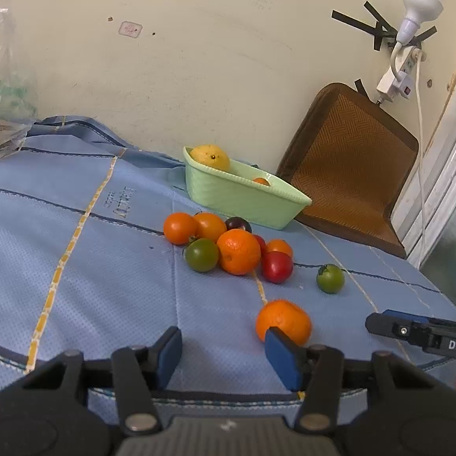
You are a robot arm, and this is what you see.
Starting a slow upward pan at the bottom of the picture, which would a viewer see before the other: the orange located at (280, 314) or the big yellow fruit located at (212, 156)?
the orange
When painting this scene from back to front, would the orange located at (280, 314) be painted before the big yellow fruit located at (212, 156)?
no
